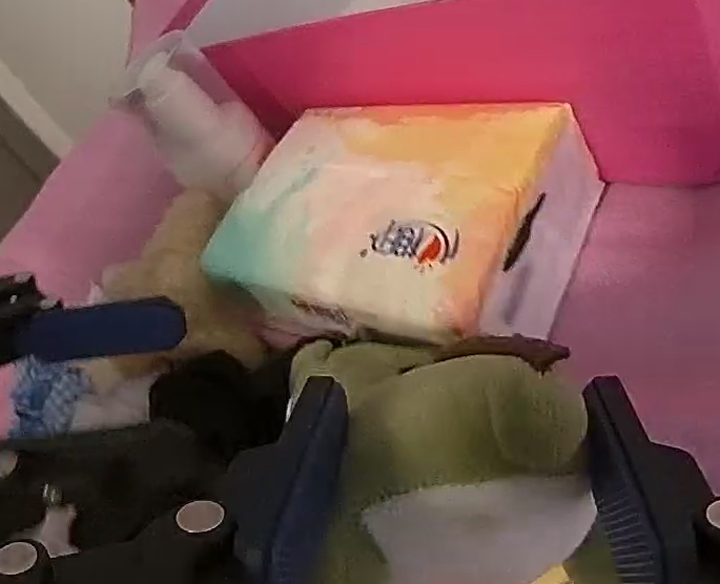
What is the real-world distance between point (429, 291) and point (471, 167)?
0.044 metres

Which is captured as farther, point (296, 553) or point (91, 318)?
point (91, 318)

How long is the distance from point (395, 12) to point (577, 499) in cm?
15.7

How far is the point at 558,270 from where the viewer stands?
20.1cm

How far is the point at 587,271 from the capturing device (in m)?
0.211

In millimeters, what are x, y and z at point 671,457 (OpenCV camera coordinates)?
(45, 26, 86)

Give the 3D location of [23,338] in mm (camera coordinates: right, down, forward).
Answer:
(-114, 18, 197)

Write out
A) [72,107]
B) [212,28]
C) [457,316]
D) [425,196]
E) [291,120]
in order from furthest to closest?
[72,107] → [212,28] → [291,120] → [425,196] → [457,316]

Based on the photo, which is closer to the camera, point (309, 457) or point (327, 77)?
point (309, 457)

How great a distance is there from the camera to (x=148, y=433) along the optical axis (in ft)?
0.493

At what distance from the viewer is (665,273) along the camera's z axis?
7.65 inches

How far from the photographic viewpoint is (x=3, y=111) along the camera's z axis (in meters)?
1.330

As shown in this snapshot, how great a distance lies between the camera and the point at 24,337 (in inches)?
7.76

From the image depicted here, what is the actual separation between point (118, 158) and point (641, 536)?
1.679 ft

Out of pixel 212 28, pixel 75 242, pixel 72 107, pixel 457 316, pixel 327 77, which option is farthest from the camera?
pixel 72 107

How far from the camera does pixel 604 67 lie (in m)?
0.171

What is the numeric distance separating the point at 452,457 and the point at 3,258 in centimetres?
55.2

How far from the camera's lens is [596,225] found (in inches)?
8.64

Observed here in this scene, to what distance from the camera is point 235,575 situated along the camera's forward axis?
7.5 centimetres

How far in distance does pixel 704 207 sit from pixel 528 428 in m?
0.144

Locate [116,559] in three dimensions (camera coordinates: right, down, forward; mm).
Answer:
(-34, 37, 79)

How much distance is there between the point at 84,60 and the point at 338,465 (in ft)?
3.536

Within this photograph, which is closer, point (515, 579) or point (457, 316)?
point (515, 579)
